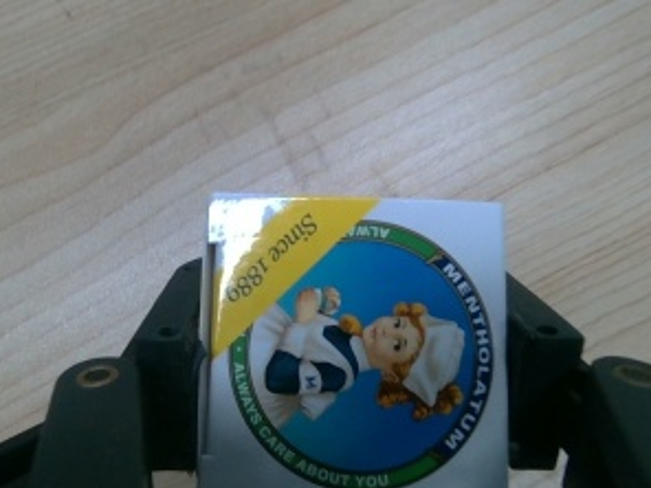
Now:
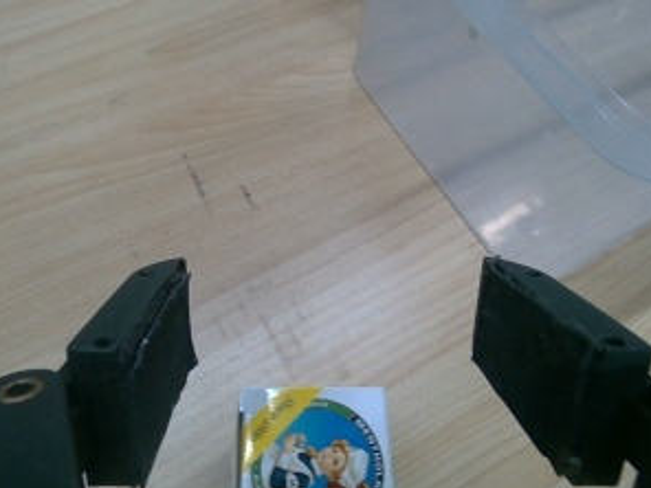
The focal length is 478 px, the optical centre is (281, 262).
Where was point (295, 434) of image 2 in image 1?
[320, 289]
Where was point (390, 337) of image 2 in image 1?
[465, 145]
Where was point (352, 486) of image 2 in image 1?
[430, 392]
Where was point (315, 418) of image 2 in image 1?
[361, 260]
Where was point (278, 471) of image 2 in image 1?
[283, 359]
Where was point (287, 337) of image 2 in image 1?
[303, 141]
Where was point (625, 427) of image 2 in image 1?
on the gripper
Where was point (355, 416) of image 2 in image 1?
[442, 258]
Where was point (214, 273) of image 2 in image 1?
[191, 42]
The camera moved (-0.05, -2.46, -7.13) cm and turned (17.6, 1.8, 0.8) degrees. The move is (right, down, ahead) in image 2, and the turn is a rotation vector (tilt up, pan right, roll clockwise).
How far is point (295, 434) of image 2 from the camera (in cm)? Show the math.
In image 1: (320, 289)
Lens distortion: small
With the camera's turn undone = (320, 289) rotated by (-17.6, -1.8, -0.8) degrees = (308, 443)
Disparity in x = 308 - 295 = 13 px
Pixels from centre = 308 - 281 = 27 px
Depth = (focal length · move right - pixels from centre · move ahead) / disparity = (478 · (-0.05) - 27 · (-7.13)) / 13 = (-23.9 - (-192.51)) / 13 = 168.61 / 13 = 13.0 cm
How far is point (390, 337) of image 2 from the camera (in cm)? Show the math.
In image 1: (465, 145)
Lens distortion: small
With the camera's turn undone = (465, 145) rotated by (-17.6, -1.8, -0.8) degrees = (443, 292)
Disparity in x = 443 - 390 = 53 px
Pixels from centre = 443 - 281 = 162 px
Depth = (focal length · move right - pixels from centre · move ahead) / disparity = (478 · (-0.05) - 162 · (-7.13)) / 53 = (-23.9 - (-1155.06)) / 53 = 1131.16 / 53 = 21.3 cm
